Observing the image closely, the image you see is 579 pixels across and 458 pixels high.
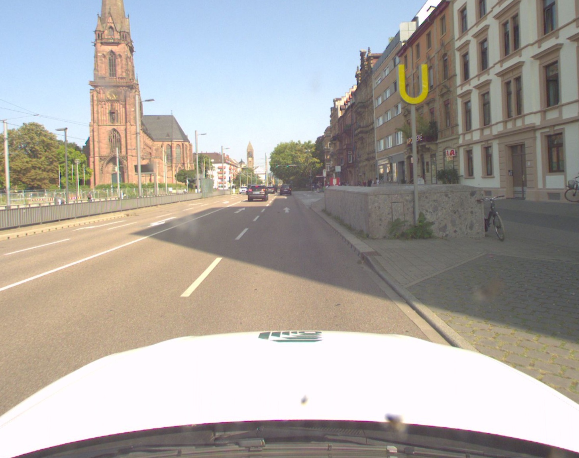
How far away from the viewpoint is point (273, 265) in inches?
302

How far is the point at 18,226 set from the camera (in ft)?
52.8

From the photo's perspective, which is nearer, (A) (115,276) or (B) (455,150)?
(A) (115,276)

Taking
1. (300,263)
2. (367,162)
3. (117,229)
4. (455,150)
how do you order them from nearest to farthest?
1. (300,263)
2. (117,229)
3. (455,150)
4. (367,162)

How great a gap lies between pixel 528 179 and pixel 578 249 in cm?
1436

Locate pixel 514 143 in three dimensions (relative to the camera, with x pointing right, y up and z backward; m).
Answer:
(12.96, 4.89, -22.11)

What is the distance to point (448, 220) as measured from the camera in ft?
33.6

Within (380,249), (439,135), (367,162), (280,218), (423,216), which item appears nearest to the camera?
(380,249)

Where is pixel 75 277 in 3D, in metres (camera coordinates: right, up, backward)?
(-3.71, -0.81, -6.77)

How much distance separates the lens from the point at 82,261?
8.43 meters

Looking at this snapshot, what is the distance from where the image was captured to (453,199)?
10.2m

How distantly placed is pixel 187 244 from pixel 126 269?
10.4ft

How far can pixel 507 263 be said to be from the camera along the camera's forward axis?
7.18 metres

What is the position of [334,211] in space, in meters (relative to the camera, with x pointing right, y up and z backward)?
(2.00, 0.81, -17.40)

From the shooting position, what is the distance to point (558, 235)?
10.4m

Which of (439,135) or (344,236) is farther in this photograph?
(439,135)

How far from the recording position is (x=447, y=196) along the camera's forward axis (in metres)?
10.2

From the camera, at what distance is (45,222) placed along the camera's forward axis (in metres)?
18.3

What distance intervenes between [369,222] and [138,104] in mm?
25118

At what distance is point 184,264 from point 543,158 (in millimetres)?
19886

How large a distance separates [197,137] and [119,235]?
1493 inches

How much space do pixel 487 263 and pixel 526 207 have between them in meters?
12.7

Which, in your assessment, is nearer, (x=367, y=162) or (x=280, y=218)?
(x=280, y=218)
